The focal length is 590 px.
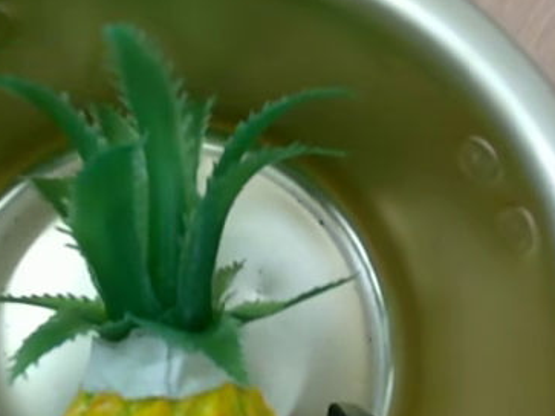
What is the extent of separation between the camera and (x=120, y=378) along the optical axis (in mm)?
96

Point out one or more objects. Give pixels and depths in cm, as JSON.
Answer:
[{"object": "open golden pot", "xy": [531, 309], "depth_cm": 11.1}]

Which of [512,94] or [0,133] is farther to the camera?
[0,133]

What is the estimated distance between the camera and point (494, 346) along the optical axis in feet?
0.40

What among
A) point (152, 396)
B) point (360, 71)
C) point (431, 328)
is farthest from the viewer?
point (431, 328)

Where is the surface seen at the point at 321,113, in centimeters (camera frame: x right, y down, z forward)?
(1.0, -2.1, 14.1)

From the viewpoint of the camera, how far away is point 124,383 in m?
0.10

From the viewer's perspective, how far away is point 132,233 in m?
0.10

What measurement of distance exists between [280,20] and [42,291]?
0.300ft

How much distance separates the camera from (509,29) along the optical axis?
0.20 meters

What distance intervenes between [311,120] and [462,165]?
0.04 metres

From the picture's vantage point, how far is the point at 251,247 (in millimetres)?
164

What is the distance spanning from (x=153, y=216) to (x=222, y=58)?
0.163ft

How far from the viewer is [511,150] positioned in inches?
4.28

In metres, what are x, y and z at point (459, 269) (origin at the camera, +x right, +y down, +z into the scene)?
(0.040, 0.014, 0.133)

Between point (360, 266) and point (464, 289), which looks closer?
point (464, 289)

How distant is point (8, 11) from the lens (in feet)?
0.36

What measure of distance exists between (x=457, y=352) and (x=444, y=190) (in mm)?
37
